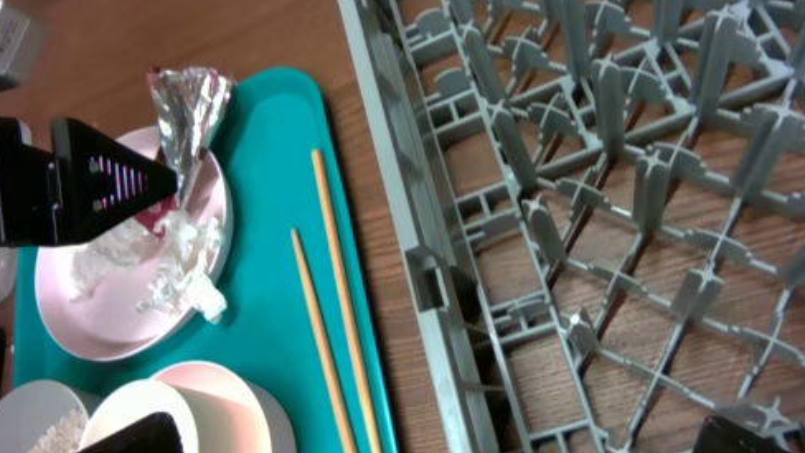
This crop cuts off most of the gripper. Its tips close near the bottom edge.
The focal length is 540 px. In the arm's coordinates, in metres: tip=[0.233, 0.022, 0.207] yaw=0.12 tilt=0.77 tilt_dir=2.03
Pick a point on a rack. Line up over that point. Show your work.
Rack: pixel (703, 201)
Spot straight below the gripper: (554, 420)
Error right in the picture: about 0.088 m
Error up in the picture: about 0.117 m
Picture right, in the arm's axes = (cos(yaw), sin(yaw)) = (cos(0.12), sin(0.12)) = (0.993, 0.120)
Picture up, in the arm's axes = (-sin(yaw), cos(yaw)) = (-0.120, 0.993)
Move = error right * picture right + error up * picture up = 0.088 * (0.993, 0.120) + 0.117 * (-0.120, 0.993) = (0.073, 0.127) m
Goal = tip + move = (0.233, 0.022) + (0.073, 0.127) = (0.306, 0.149) m
Length of the move = sqrt(0.073^2 + 0.127^2) = 0.146 m
Lined up before moving (within 0.02 m)? 0.146 >= 0.02, so no
